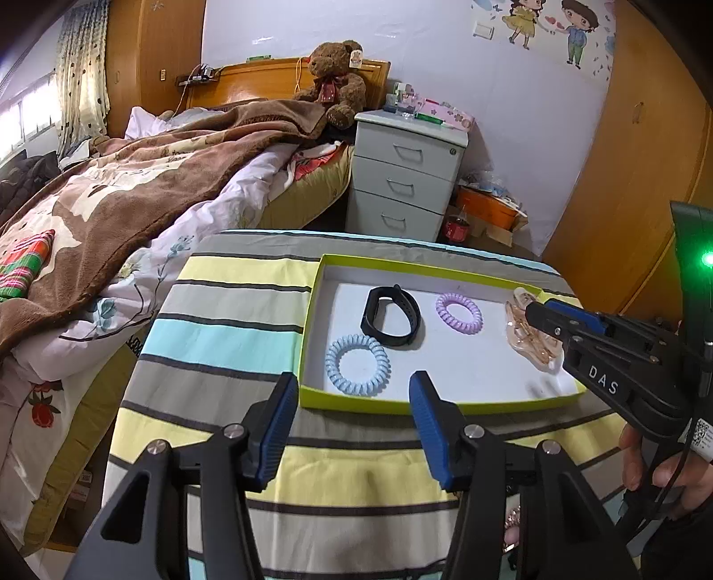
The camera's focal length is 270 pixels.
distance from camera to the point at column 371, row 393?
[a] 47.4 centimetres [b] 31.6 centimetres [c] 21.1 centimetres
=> c
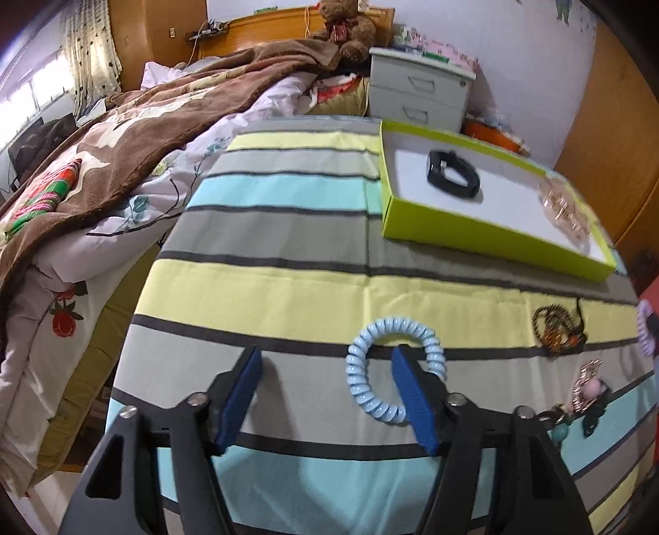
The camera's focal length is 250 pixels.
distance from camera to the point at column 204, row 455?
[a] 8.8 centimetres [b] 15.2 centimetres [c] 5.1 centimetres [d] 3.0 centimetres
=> c
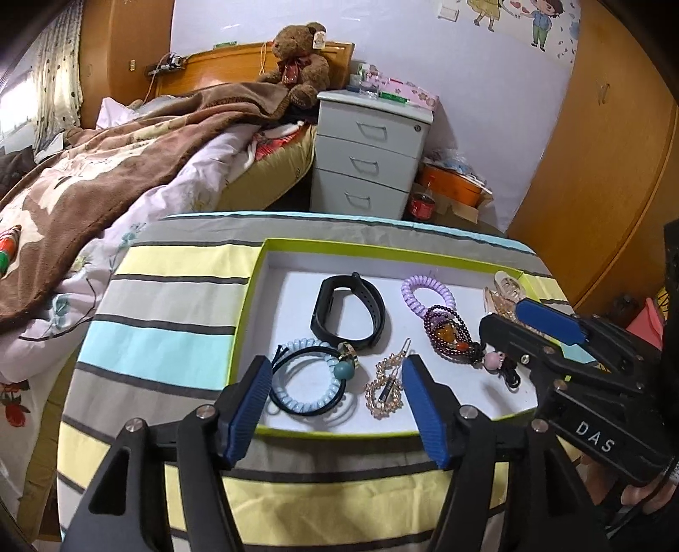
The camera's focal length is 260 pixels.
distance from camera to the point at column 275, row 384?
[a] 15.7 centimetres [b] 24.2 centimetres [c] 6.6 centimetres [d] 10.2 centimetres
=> a
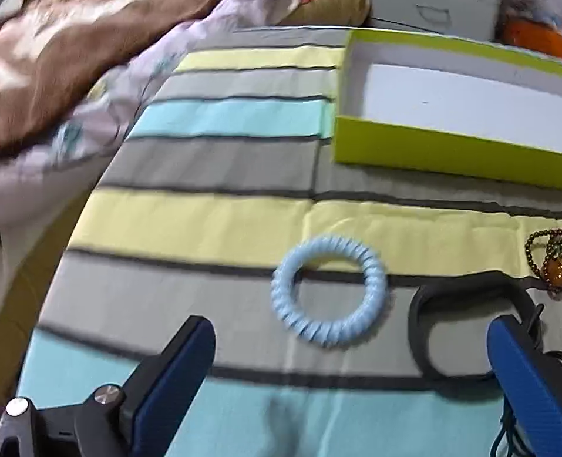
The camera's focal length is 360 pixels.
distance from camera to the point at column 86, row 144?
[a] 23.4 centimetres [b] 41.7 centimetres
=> b
